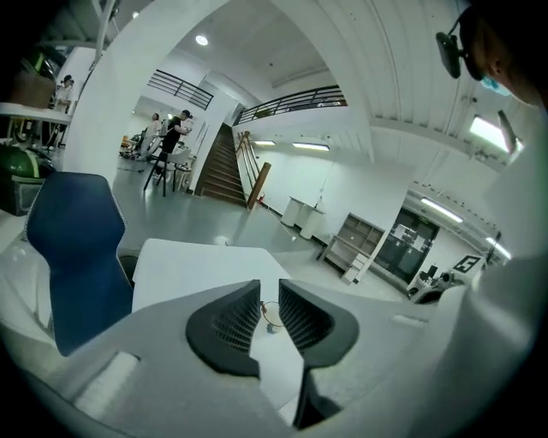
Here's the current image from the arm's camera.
the cup at 271,315 / the staircase at 224,171 distance - 13.1 ft
the staircase at 224,171 to the cup at 271,315 depth separation - 11.0 ft
point 305,225 observed depth - 10.4 ft
